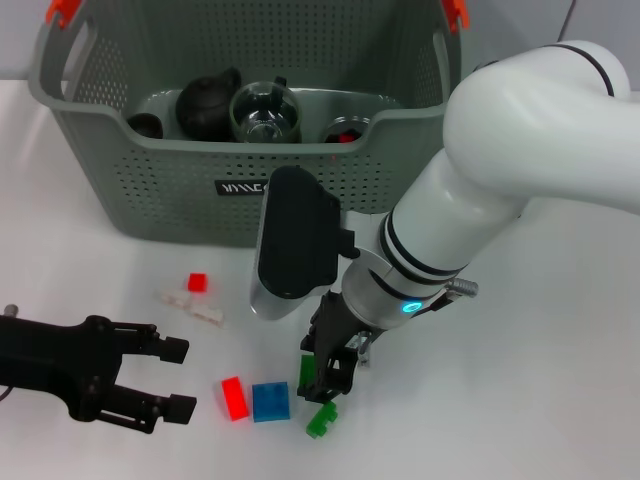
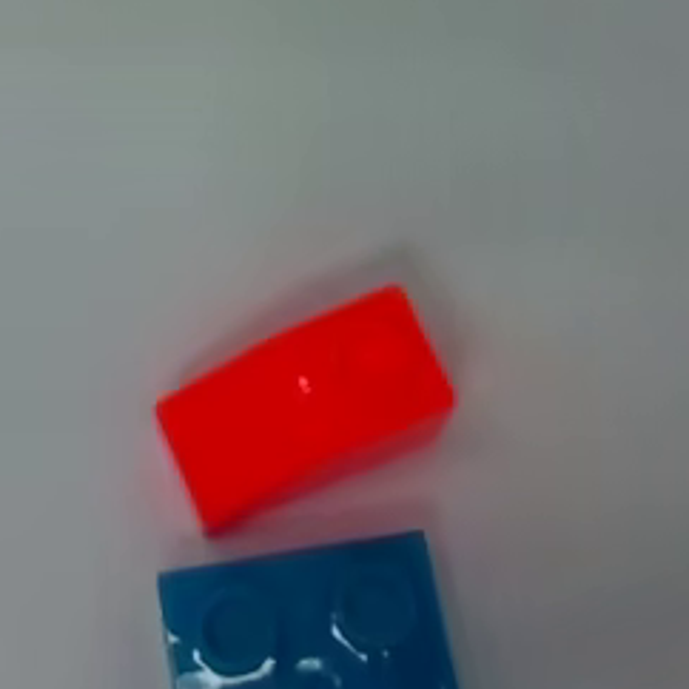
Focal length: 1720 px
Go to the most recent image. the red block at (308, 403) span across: 1.8 cm
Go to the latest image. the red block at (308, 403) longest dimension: 3.2 cm
